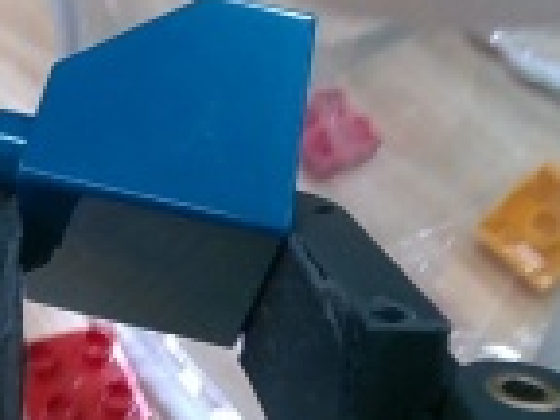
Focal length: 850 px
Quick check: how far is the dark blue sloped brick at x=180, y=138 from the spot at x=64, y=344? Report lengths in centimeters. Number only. 13.6
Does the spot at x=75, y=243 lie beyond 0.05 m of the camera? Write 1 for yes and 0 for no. 1
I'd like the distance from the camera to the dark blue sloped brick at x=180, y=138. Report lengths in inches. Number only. 4.1
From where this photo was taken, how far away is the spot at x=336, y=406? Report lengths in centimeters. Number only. 8.1
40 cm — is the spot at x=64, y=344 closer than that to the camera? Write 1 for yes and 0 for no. 1
